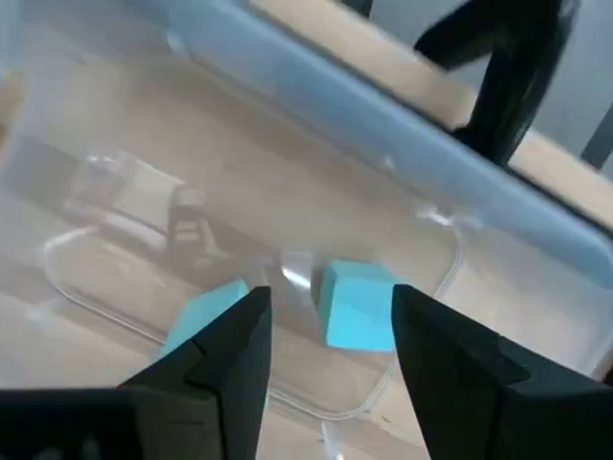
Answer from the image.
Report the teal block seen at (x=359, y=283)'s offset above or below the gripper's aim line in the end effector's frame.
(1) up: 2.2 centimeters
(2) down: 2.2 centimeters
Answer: (2)
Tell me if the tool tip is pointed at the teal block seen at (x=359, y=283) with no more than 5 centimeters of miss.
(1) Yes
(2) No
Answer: (1)
